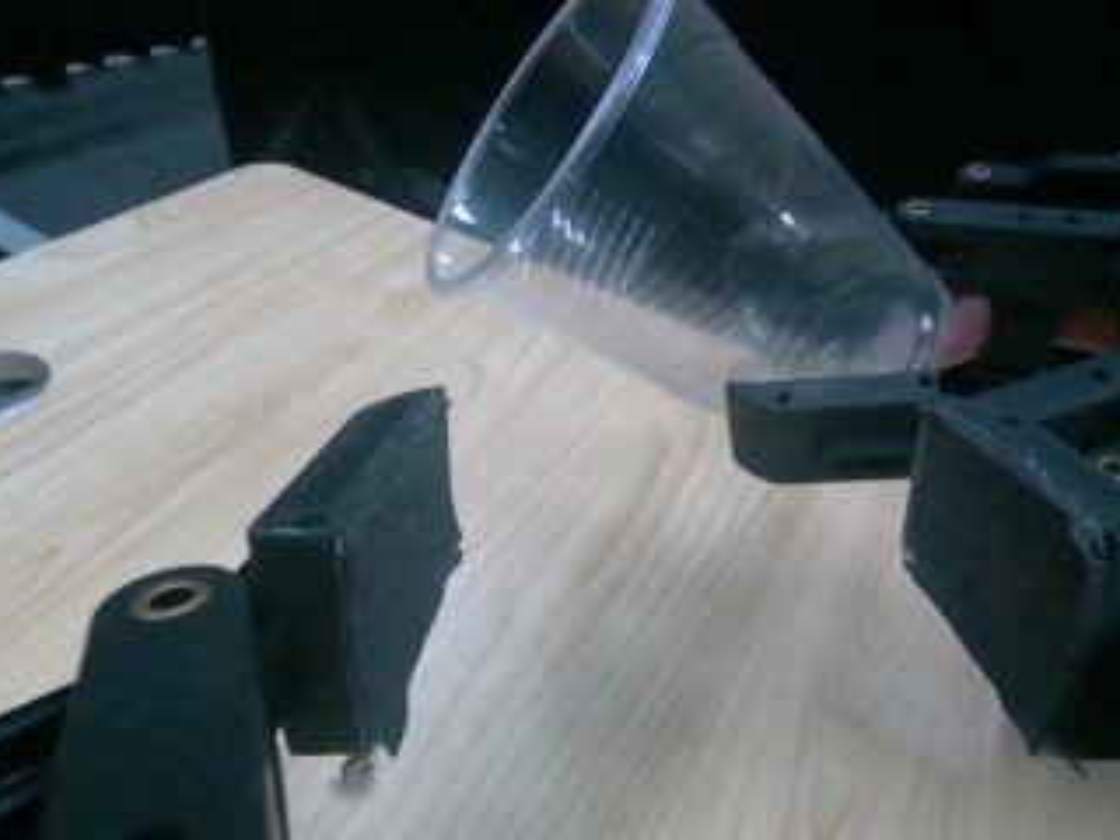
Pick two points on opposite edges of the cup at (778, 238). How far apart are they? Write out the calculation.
Real span ≈ 10.5 cm
Opposite edges: (491, 109), (948, 314)
Span in pixels = sqrt((948 - 491)^2 + (314 - 109)^2) = 501 px
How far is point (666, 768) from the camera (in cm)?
25.3
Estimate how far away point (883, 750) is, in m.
0.268
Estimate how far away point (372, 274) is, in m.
0.443
